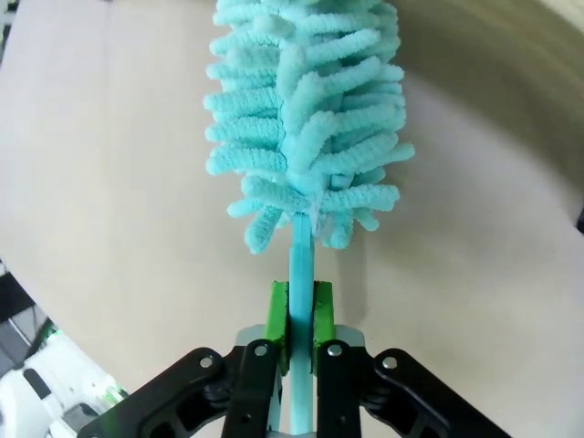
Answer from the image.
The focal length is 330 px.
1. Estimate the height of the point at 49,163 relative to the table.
0.0 cm
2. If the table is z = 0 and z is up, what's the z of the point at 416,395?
12.0 cm
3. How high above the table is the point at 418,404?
12.2 cm
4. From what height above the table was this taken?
19.2 cm
